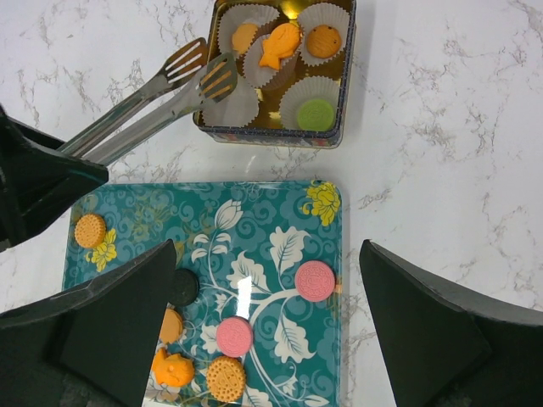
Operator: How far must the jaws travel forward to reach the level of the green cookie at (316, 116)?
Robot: Around 9.8 inches.
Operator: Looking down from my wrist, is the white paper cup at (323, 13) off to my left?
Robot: No.
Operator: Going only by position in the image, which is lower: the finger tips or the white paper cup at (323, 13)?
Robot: The finger tips.
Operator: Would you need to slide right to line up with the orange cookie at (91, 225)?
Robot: No.
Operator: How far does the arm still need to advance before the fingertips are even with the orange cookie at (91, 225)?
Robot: Around 7.6 inches.
